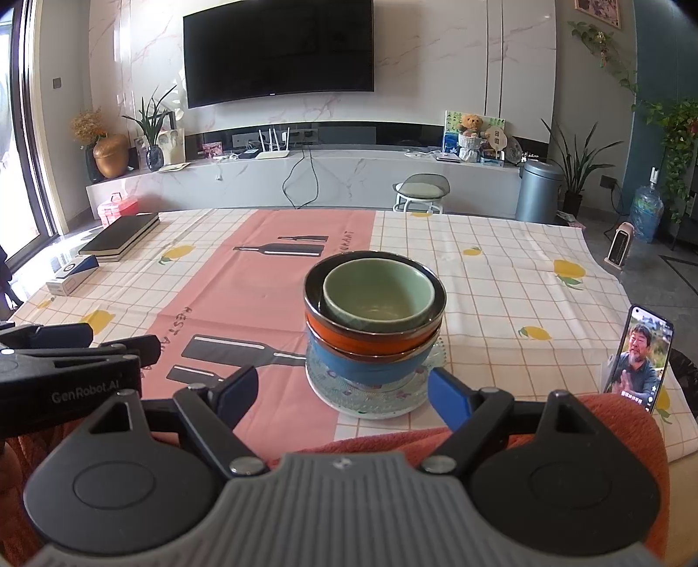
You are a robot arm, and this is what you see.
Q1. What's the range from the camera to pixel (486, 111) in m? Round it.
A1. Its depth is about 1.6 m.

Q2. What's the distance from my viewpoint to pixel (143, 247) in m? Round it.
A2. About 0.6 m.

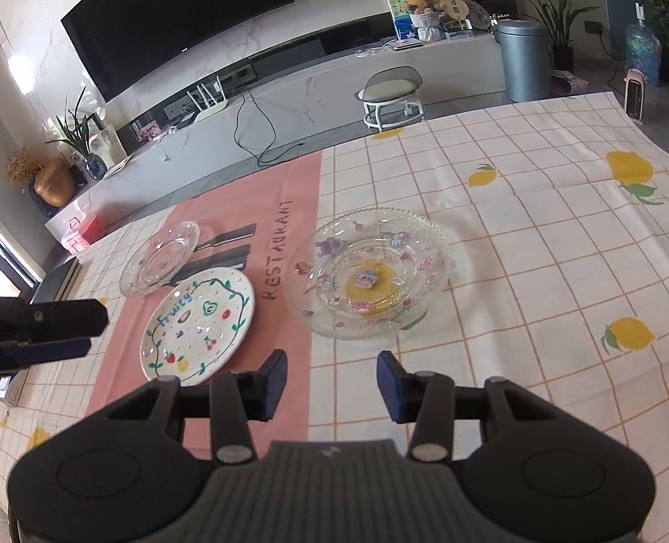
Q3. What's the range from the camera to pixel (370, 254) in m? Round it.
A3. Its depth is about 0.3 m.

Q4. What's the distance from my viewpoint to pixel (218, 216) in m? Round it.
A4. About 0.5 m.

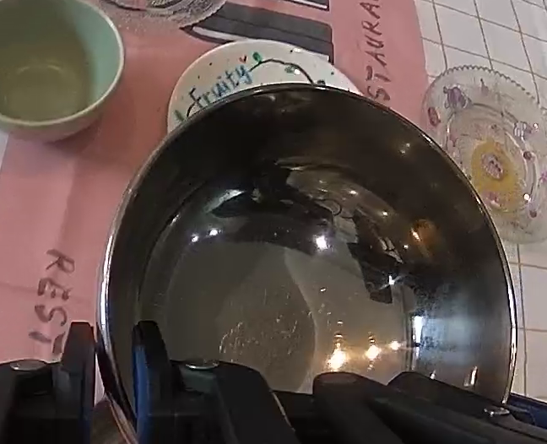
Q5. What's the range from the camera to pixel (246, 394) in m? Round it.
A5. Its depth is about 0.1 m.

Q6. What's the distance from my viewpoint to pixel (9, 212) in m? Round it.
A6. About 0.3 m.

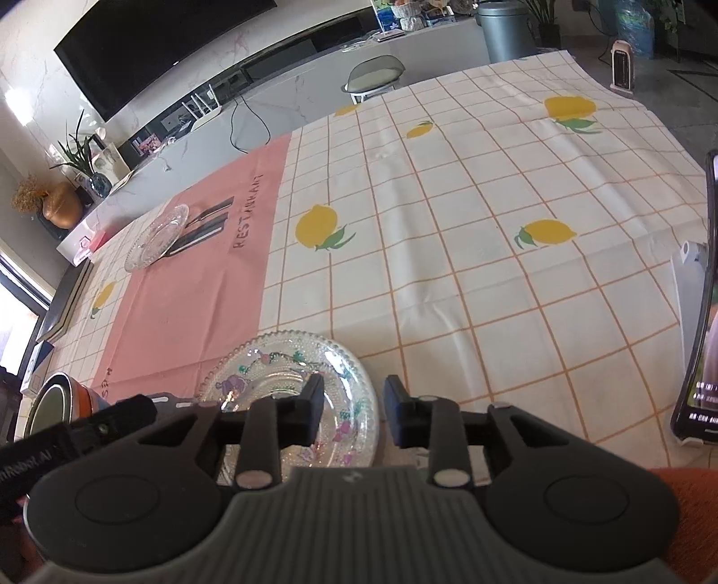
Q7. What's the range from the camera to pixel (232, 33) in m? Round it.
A7. Its depth is about 1.3 m.

Q8. What's the distance from my viewpoint to pixel (431, 104) in m? Round it.
A8. About 0.4 m.

